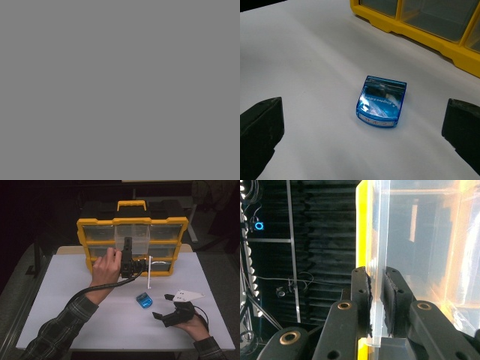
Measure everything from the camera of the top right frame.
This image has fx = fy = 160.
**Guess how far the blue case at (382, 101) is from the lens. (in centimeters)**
18.3 cm

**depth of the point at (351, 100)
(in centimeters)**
21.1 cm

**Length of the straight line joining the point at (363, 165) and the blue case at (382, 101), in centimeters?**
6.8 cm

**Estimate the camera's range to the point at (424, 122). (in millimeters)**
187 mm

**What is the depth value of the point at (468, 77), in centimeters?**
23.5 cm

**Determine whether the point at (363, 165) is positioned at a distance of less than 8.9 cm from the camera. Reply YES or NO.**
NO

